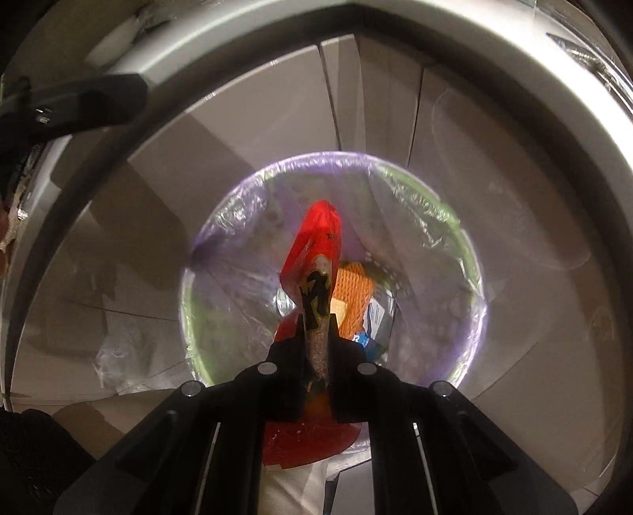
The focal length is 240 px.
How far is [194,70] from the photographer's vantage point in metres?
0.12

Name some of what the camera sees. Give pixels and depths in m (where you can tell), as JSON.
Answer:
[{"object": "red snack wrapper", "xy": [317, 254]}, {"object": "round trash bin", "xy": [220, 245], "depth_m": 0.230}]

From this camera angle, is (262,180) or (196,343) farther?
(262,180)

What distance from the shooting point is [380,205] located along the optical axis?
0.22 meters

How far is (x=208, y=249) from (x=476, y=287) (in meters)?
0.24

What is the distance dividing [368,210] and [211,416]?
22.6 cm

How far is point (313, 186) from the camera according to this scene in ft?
0.80

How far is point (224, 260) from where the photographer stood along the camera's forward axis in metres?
0.24

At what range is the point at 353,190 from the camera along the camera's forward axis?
23.3cm

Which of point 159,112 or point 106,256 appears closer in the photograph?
point 159,112

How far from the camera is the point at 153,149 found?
0.16 metres

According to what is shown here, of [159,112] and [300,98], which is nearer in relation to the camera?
[159,112]

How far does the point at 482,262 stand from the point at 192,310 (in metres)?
0.27

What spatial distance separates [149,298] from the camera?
31.0 cm

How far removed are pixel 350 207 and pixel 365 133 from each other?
0.10 m

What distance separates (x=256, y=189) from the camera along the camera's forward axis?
0.747ft

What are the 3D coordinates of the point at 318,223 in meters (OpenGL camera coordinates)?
(0.001, 0.018, -0.121)

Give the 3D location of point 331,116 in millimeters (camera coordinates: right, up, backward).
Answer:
(17, 154, -230)
